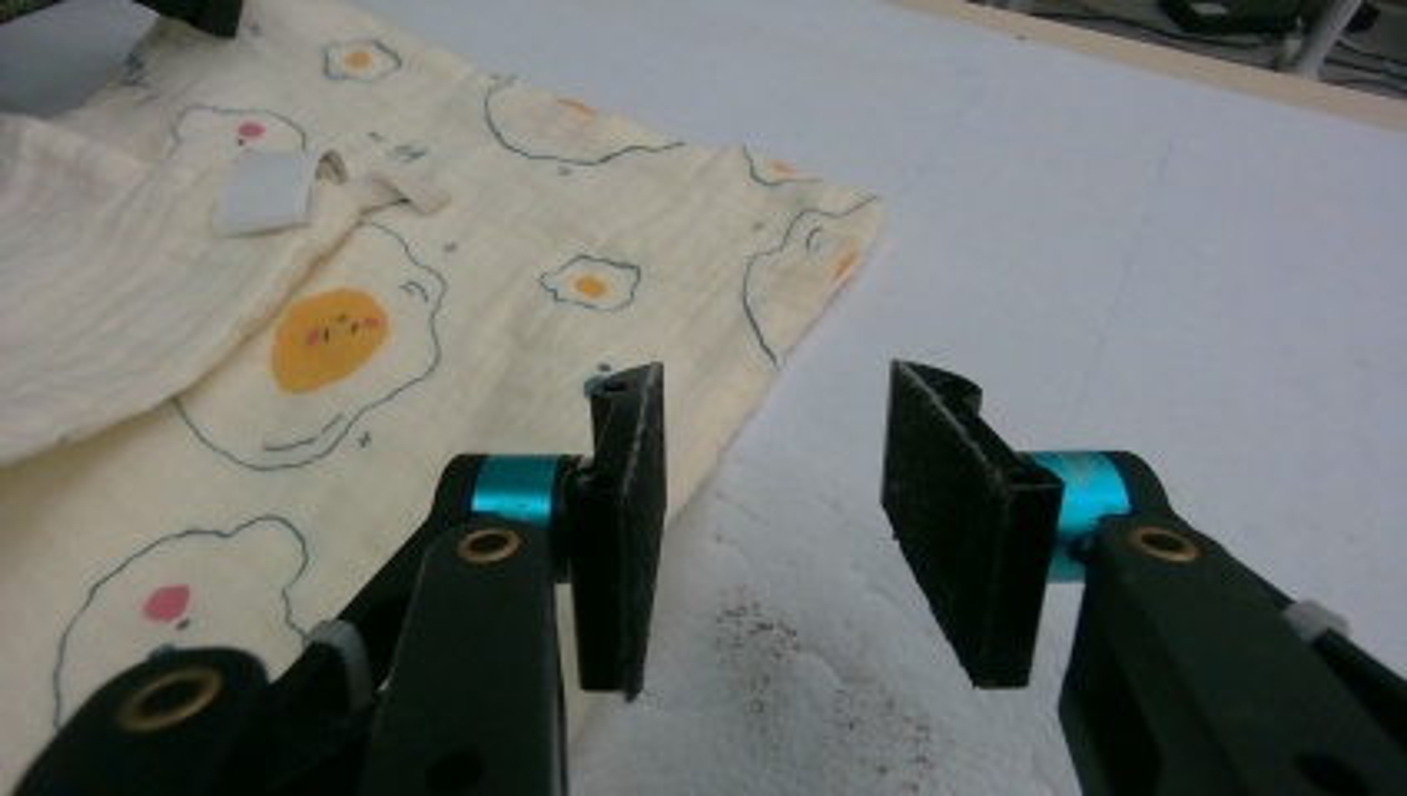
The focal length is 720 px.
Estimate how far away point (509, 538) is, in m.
0.07
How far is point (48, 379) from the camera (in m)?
0.19
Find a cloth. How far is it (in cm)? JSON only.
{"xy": [416, 283], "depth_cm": 21.0}
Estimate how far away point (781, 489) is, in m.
0.17
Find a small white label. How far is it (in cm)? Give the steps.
Pixel: (263, 197)
Endpoints: (223, 192), (310, 192)
Size in pixels = 310 - 223 = 87 px
Real size ~ 3.0 cm
Distance from the camera = focal length * real size / size in pixels = 720 * 3.0 / 87 = 24.8 cm
